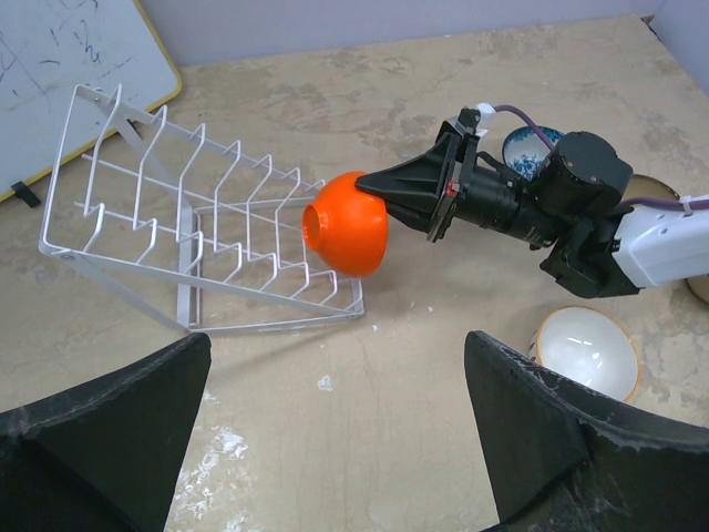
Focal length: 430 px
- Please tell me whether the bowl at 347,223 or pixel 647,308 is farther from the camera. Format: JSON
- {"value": "pixel 647,308"}
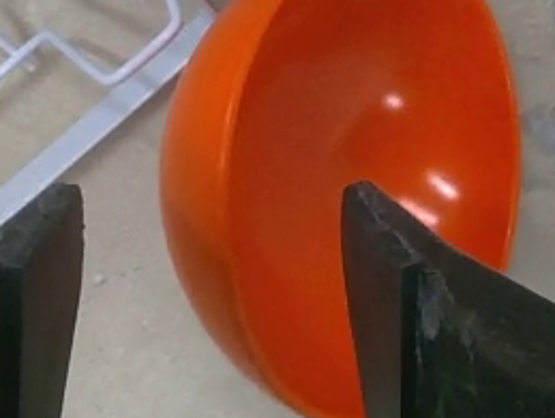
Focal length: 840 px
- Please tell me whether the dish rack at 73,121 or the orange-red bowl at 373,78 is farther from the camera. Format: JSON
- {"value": "dish rack"}
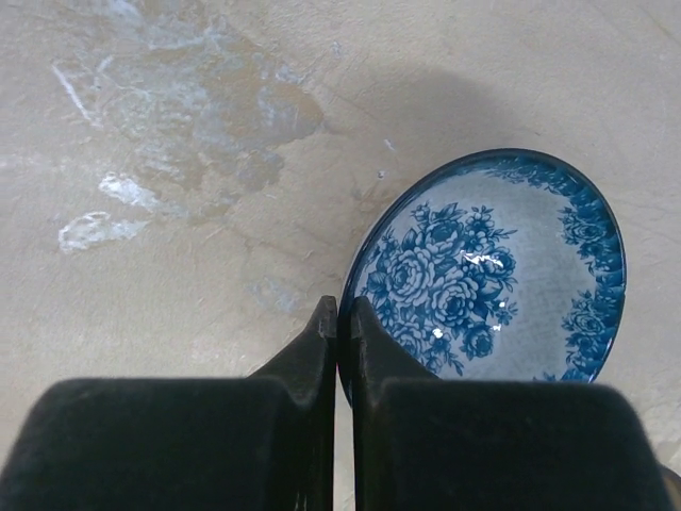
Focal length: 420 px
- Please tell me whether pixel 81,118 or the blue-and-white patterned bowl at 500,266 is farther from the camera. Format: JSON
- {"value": "blue-and-white patterned bowl at 500,266"}
